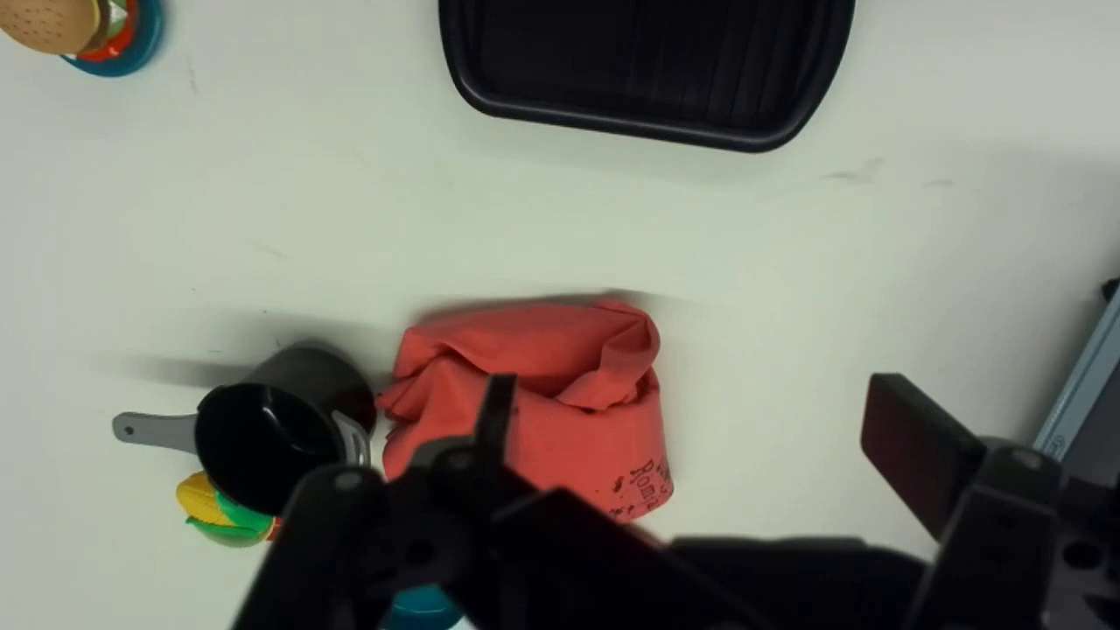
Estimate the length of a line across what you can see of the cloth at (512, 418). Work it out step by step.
Real span ~ 21.2 cm
Endpoints: (394, 428), (660, 406)
Span in the image = sqrt((660 - 394)**2 + (428 - 406)**2) = 267 px
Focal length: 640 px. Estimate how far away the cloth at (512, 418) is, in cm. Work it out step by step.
Distance from the camera = focal length * real span / span in the image = 640 * 21.2 / 267 = 50.8 cm
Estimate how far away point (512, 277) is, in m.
0.50
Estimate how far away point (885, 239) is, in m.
0.47
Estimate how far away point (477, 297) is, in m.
0.51
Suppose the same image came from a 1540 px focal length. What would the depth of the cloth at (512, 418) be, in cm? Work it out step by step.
Distance from the camera = focal length * real span / span in the image = 1540 * 21.2 / 267 = 122.3 cm
